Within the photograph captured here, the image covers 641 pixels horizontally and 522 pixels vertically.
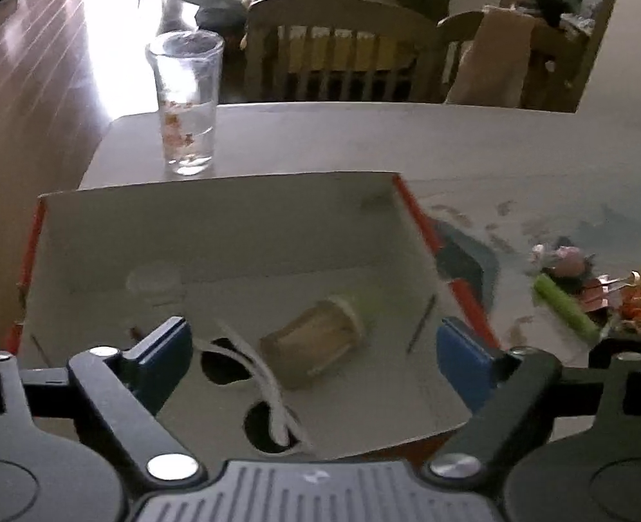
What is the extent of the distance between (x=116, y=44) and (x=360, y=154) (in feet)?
8.699

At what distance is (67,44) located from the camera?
253.2 centimetres

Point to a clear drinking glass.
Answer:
(186, 103)

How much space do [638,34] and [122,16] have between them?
3.163m

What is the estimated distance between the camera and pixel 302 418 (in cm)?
33.7

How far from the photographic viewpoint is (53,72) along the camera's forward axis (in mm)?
2243

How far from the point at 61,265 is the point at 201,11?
2.450 meters

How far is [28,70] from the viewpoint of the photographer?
2.250 metres

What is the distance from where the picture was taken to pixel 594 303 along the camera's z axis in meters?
0.432

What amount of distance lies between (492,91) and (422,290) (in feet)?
3.475

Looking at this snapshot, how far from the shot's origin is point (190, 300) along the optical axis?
0.396m

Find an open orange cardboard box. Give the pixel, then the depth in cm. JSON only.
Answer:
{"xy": [217, 225], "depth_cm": 37.2}

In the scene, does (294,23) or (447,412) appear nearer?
(447,412)

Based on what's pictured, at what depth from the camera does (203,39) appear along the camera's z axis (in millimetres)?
447

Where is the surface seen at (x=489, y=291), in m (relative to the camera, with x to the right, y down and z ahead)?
(0.164, 0.032, 0.450)

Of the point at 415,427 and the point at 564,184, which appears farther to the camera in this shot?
the point at 564,184

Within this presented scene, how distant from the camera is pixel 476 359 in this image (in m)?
0.120

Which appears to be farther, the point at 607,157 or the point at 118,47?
the point at 118,47

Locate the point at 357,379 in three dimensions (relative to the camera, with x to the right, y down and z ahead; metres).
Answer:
(0.028, 0.092, 0.364)
